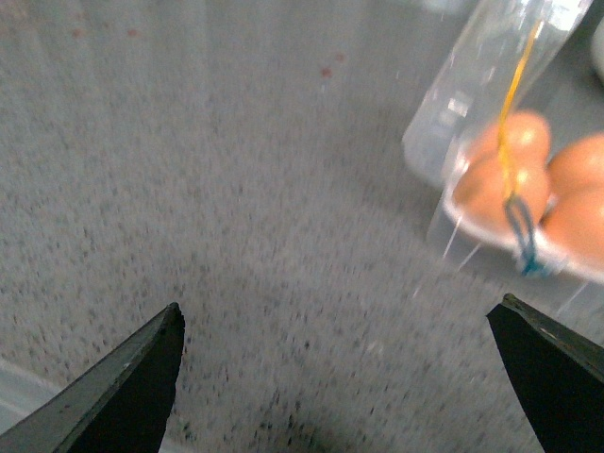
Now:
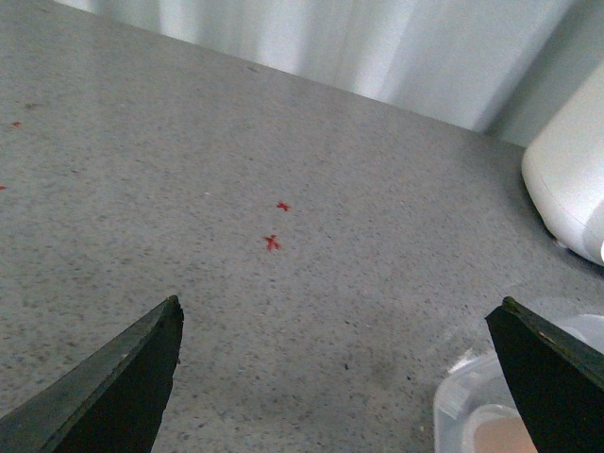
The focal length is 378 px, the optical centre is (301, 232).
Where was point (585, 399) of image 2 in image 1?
on the gripper
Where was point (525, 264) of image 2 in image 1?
[579, 115]
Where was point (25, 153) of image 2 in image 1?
[163, 21]
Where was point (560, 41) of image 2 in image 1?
out of view
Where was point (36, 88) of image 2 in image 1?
out of view
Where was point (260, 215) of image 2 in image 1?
[327, 61]
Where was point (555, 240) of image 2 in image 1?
out of view
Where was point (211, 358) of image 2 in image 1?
[273, 113]
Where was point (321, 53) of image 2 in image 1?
out of view
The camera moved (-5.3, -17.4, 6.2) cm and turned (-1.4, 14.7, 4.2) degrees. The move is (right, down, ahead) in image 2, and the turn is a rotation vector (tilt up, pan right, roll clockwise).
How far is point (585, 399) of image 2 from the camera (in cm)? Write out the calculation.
Match in image 1: it moves with the camera, so can't triangulate
Estimated depth ≈ 7.1 cm
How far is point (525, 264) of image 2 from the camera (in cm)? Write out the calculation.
Match in image 1: (579, 115)
Lens distortion: small
Without the rotation = (579, 115) rotated by (1.4, -14.7, -4.2) degrees = (444, 107)
Parallax in y = 107 - 264 = -157 px
Pixels from centre = 107 - 232 = -125 px
Depth = (focal length * move down - pixels from centre * move ahead) / parallax = (378 * (-17.4) - (-125) * 6.2) / (-157) = (-6577.2 - (-775)) / (-157) = -5802.2 / (-157) = 37.0 cm
